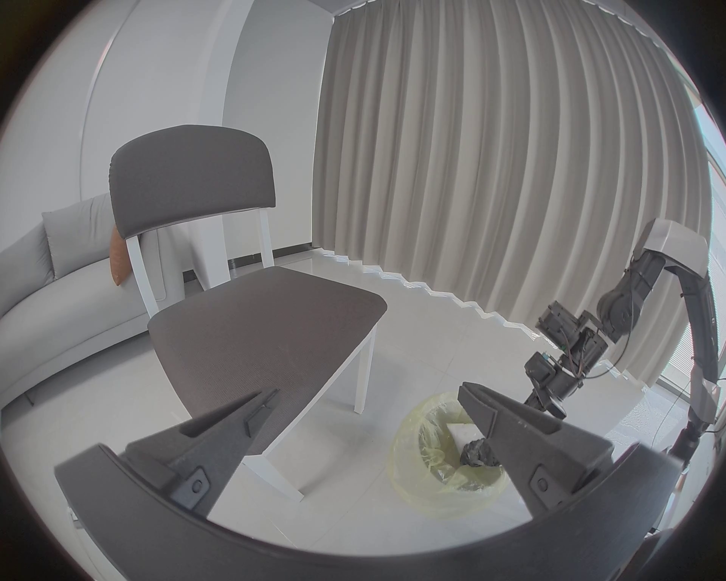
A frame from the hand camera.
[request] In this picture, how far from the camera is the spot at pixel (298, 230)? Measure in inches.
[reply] 78.3 inches
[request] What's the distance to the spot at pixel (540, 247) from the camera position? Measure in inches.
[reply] 35.7 inches
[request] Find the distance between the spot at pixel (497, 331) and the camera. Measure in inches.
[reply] 42.8 inches
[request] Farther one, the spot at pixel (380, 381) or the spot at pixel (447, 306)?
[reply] the spot at pixel (447, 306)
